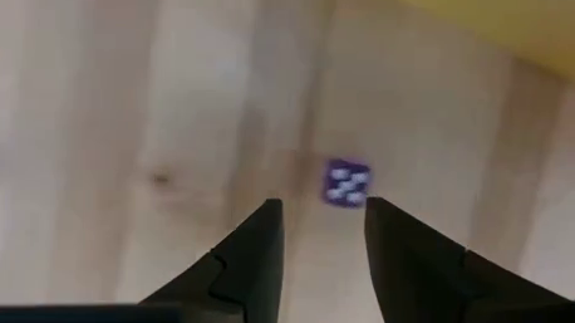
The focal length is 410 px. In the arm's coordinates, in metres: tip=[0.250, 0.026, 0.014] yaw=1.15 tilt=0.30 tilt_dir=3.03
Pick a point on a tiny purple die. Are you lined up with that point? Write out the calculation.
Tiny purple die: pixel (345, 181)
Where the gripper would land: (332, 206)
Gap right in the picture ≈ 0.004 m
Gap up in the picture ≈ 0.008 m
Picture right, in the arm's axes = (cos(yaw), sin(yaw)) = (cos(1.15), sin(1.15)) = (0.408, 0.913)
Picture up, in the arm's axes = (-sin(yaw), cos(yaw)) = (-0.913, 0.408)
Move = gap right × picture right + gap up × picture up = 0.004 × (0.408, 0.913) + 0.008 × (-0.913, 0.408) = (-0.006, 0.007) m
New position = tip + move = (0.250, 0.026) + (-0.006, 0.007) = (0.244, 0.033) m
Length of the move = √((-0.006)² + 0.007²) = 0.009 m
Lined up (within 0.02 m)? 0.009 < 0.02, so yes
